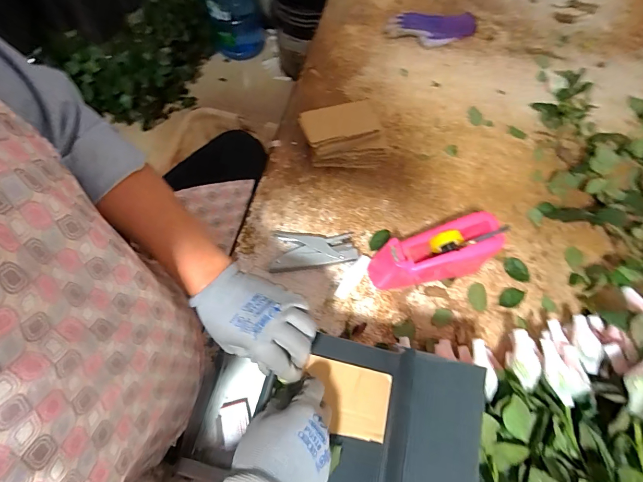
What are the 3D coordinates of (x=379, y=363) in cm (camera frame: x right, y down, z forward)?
(7.3, 15.4, 44.4)

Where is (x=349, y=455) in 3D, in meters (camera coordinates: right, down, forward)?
(0.032, 0.243, 0.399)

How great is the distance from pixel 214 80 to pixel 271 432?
1838mm

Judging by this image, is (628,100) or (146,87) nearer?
(628,100)

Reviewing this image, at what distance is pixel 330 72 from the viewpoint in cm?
77.7

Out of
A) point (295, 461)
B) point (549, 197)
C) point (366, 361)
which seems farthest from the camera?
point (549, 197)

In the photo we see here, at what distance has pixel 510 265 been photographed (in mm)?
636

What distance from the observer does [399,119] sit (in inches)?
29.64

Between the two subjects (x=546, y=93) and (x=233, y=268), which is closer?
(x=233, y=268)

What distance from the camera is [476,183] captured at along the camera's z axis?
702mm

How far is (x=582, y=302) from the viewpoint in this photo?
615mm

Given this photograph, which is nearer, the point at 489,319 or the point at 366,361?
the point at 366,361

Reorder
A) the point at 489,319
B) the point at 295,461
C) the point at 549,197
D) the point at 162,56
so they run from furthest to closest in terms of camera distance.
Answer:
the point at 162,56, the point at 549,197, the point at 489,319, the point at 295,461

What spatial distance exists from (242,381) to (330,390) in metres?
0.176

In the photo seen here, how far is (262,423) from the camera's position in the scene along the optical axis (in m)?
0.330

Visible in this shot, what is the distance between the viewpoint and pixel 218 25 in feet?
5.299

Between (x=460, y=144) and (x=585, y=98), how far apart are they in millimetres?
277

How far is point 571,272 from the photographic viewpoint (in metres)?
0.639

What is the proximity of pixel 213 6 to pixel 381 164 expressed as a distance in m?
1.332

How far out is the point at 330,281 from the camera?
61.4cm

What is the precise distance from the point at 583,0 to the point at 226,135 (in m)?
0.977

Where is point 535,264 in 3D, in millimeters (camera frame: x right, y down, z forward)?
(390, 43, 641)

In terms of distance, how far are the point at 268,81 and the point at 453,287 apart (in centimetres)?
157.3
